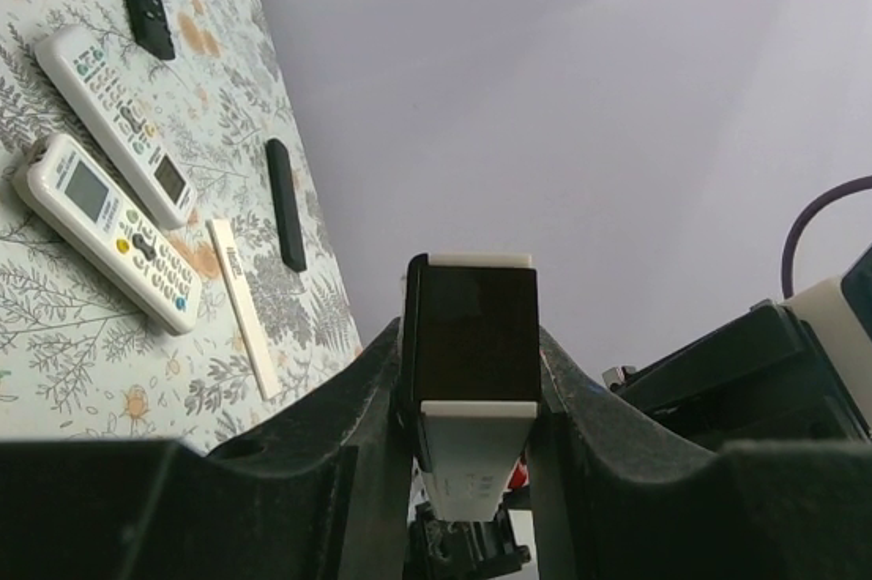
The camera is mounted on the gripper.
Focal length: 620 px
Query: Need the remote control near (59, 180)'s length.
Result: Approximately 13.0 cm
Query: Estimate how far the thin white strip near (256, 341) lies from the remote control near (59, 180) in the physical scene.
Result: Approximately 22.9 cm
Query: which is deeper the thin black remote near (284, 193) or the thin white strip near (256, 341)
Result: The thin black remote
